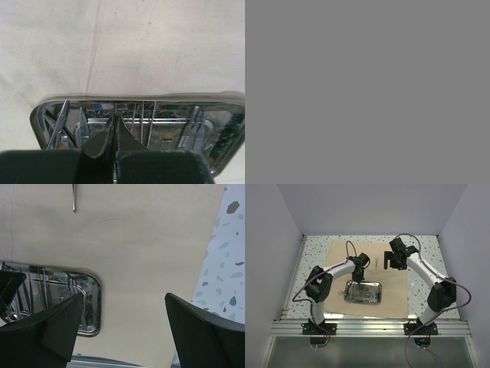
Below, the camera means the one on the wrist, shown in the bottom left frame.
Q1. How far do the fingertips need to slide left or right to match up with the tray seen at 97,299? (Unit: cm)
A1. left by 5.6

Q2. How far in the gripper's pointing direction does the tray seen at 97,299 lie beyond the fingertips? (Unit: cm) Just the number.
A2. 8.5

